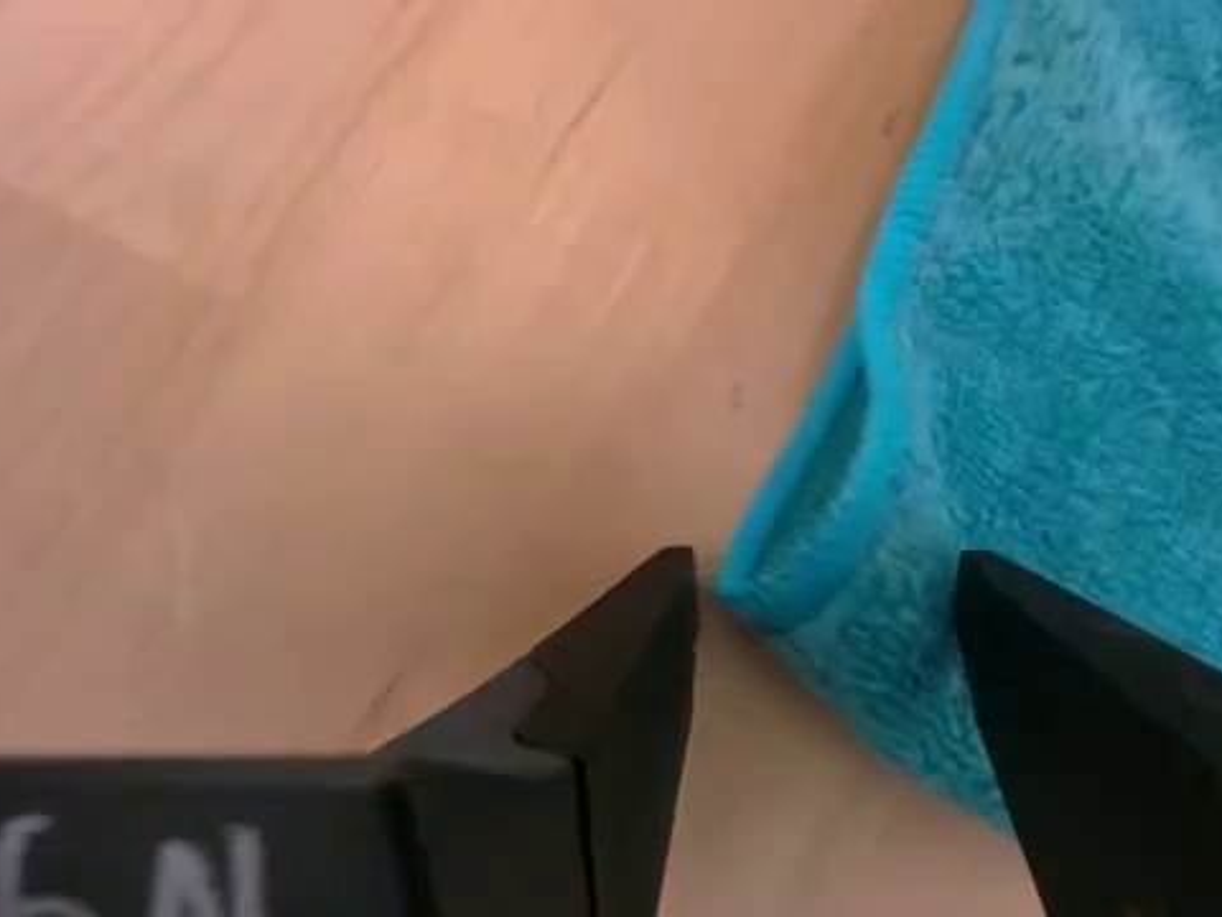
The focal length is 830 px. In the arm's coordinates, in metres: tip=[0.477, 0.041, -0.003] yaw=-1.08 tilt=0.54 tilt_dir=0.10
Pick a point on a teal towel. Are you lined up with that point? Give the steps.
Teal towel: at (1187, 380)
Where the gripper would land: (814, 601)
Error right in the picture ≈ 0.058 m
Error up in the picture ≈ 0.032 m
Picture right, in the arm's axes = (cos(yaw), sin(yaw)) = (cos(-1.08), sin(-1.08)) = (0.471, -0.882)
Picture up, in the arm's axes = (-sin(yaw), cos(yaw)) = (0.882, 0.471)
Move = error right · picture right + error up · picture up = 0.058 · (0.471, -0.882) + 0.032 · (0.882, 0.471) = (0.056, -0.036) m
New position = tip + move = (0.477, 0.041) + (0.056, -0.036) = (0.533, 0.005) m
Length of the move = √(0.056² + (-0.036)²) = 0.067 m
Lined up (within 0.02 m)? 0.067 ≥ 0.02, so no
